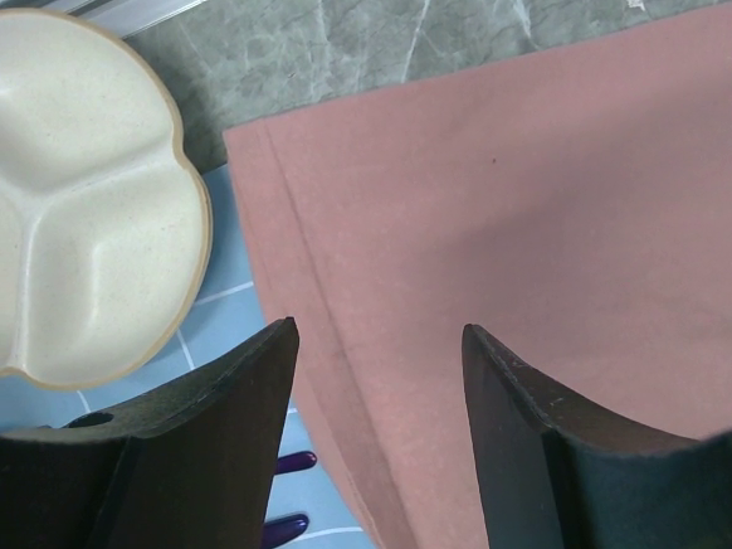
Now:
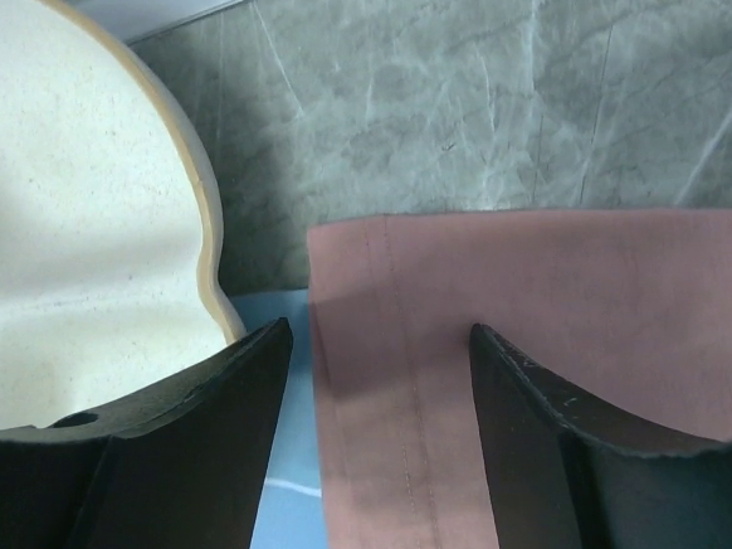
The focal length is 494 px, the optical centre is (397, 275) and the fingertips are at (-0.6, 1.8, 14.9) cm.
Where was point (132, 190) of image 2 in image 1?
[119, 128]
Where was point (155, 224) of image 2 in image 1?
[137, 141]
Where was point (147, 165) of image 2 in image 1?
[128, 111]
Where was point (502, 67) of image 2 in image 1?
[310, 32]
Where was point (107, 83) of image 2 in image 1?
[98, 67]
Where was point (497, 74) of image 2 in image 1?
[308, 36]
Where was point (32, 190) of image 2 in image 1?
[49, 140]
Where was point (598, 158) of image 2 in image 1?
[362, 68]
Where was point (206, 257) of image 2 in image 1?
[177, 137]
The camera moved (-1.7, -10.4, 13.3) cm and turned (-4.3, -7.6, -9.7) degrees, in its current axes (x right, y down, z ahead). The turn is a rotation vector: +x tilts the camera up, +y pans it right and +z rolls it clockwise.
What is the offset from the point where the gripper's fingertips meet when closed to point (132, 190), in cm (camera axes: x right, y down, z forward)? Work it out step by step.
Same point in image 1: (119, 128)
Lens distortion: small
Corrected for the turn = (119, 128) rotated by (4.3, 7.6, 9.7) degrees = (223, 58)
Shift in y = 58 − 190 = -132 px
Pixels from centre = 58 − 275 = -217 px
Depth = (focal length × move down − pixels from centre × move ahead) ÷ shift = (494 × (-10.4) − (-217) × 13.3) ÷ (-132) = (-5137.6 − (-2886.1)) ÷ (-132) = -2251.5 ÷ (-132) = 17.1 cm
Right of the camera = (x − centre x) × depth ÷ focal length = (132 − 397) × 17.1 ÷ 494 = -9.2 cm
Down from the camera = (y − centre y) × depth ÷ focal length = (190 − 275) × 17.1 ÷ 494 = -2.9 cm
Offset = (right, down, depth) − fingertips = (-9.2, -2.9, 17.1) − (-0.6, 1.8, 14.9) = (-8.6, -4.7, 2.2) cm
Between the fingers? no
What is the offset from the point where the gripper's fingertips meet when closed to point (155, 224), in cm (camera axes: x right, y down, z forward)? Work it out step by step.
Same point in image 1: (137, 141)
Lens distortion: small
Corrected for the turn = (137, 141) rotated by (4.3, 7.6, 9.7) degrees = (238, 73)
Shift in y = 73 − 224 = -151 px
Pixels from centre = 73 − 275 = -202 px
Depth = (focal length × move down − pixels from centre × move ahead) ÷ shift = (494 × (-10.4) − (-202) × 13.3) ÷ (-151) = (-5137.6 − (-2686.6)) ÷ (-151) = -2451 ÷ (-151) = 16.2 cm
Right of the camera = (x − centre x) × depth ÷ focal length = (155 − 397) × 16.2 ÷ 494 = -7.9 cm
Down from the camera = (y − centre y) × depth ÷ focal length = (224 − 275) × 16.2 ÷ 494 = -1.7 cm
Offset = (right, down, depth) − fingertips = (-7.9, -1.7, 16.2) − (-0.6, 1.8, 14.9) = (-7.3, -3.5, 1.3) cm
Between the fingers? no
